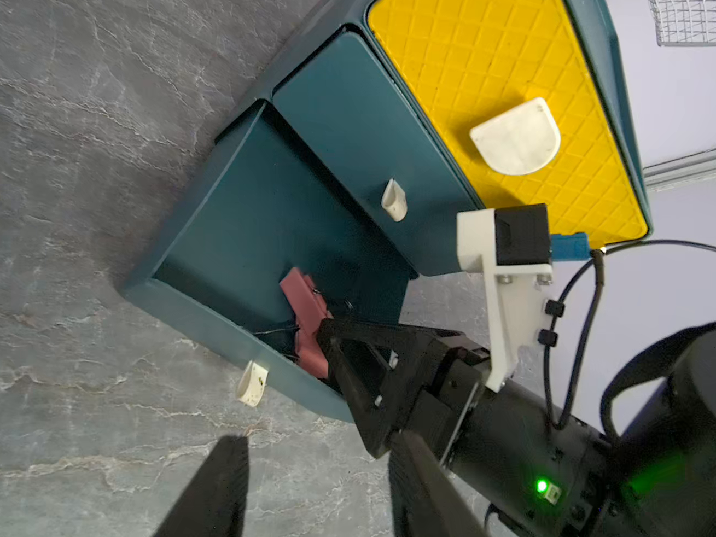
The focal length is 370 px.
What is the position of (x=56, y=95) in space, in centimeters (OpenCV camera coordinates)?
(-17.8, -9.5, 19.1)

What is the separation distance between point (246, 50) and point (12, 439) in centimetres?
30.3

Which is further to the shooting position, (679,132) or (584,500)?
(679,132)

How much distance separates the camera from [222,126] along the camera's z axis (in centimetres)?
27.5

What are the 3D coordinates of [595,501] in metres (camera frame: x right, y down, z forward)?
(0.094, 0.088, 0.168)

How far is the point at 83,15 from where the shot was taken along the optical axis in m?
0.21

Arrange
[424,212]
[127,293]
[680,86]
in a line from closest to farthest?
[127,293], [424,212], [680,86]

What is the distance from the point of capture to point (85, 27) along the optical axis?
0.21m

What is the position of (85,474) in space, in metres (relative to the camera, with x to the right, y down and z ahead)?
(-0.144, 0.102, 0.183)

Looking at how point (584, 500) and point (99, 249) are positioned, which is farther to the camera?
point (99, 249)

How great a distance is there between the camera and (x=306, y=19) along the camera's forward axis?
35.3 centimetres

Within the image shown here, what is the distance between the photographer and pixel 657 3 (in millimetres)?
412

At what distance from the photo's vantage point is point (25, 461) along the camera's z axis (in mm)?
165

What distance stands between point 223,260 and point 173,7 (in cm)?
18.7

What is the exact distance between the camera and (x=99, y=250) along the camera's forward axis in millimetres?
200

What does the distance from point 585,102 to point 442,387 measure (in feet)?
0.46

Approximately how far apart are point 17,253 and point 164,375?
0.335 ft

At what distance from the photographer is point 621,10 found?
550 mm

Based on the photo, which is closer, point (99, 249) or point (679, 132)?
point (99, 249)

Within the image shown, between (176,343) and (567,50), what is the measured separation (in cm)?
25.2

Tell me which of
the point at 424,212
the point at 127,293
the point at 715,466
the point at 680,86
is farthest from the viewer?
the point at 680,86

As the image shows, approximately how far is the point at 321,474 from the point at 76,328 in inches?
8.24

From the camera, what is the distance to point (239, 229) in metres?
0.27
